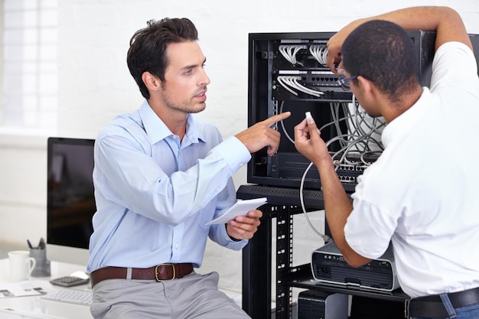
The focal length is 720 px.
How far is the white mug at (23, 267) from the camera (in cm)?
281.4
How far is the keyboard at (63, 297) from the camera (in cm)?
259.4
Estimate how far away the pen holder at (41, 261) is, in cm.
294.5
